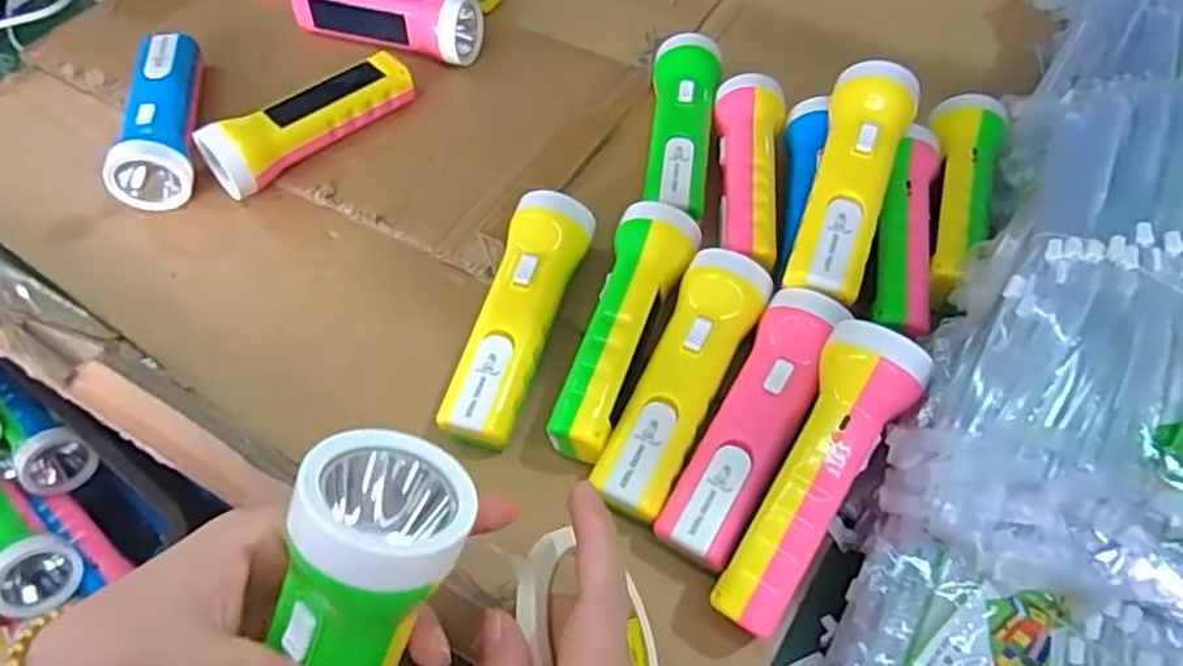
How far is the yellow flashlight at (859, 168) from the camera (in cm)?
44.8
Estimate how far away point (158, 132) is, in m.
0.542
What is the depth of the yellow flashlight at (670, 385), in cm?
42.4
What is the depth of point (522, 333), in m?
0.427
